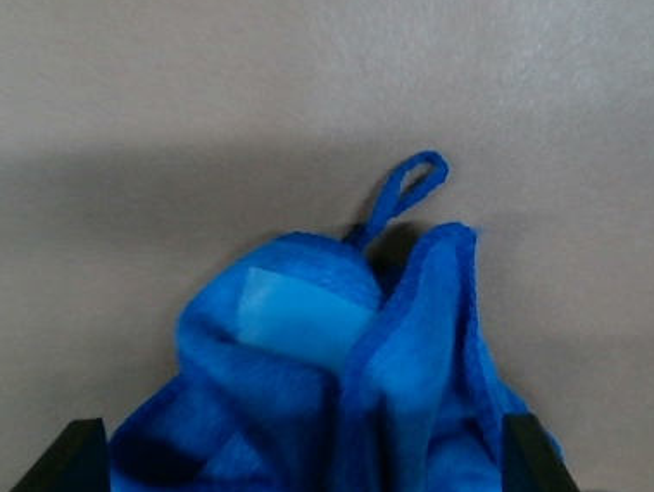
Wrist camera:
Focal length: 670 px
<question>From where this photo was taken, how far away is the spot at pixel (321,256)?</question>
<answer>Its depth is about 16.1 centimetres.</answer>
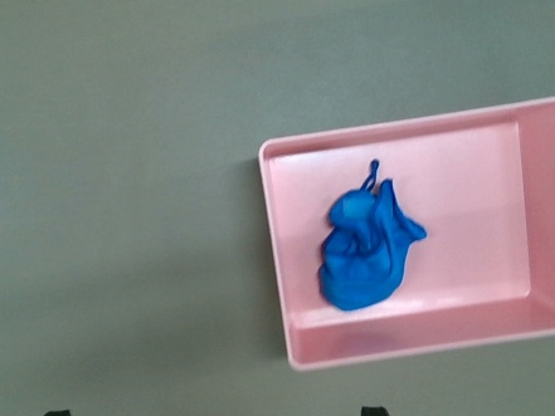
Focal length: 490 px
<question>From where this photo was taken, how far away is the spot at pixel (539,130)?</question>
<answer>Its depth is about 55.5 centimetres.</answer>
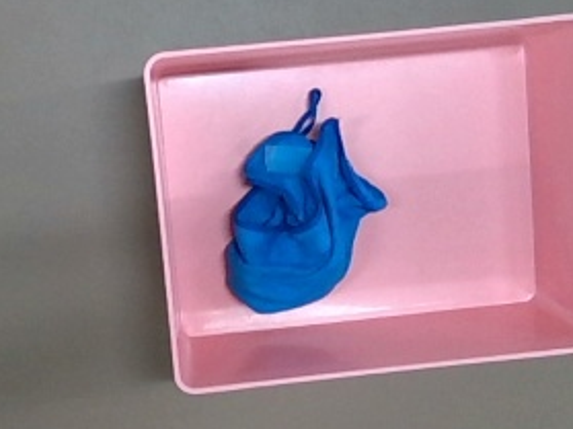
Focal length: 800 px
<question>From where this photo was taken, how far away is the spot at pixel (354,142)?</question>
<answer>Its depth is about 65.7 centimetres.</answer>
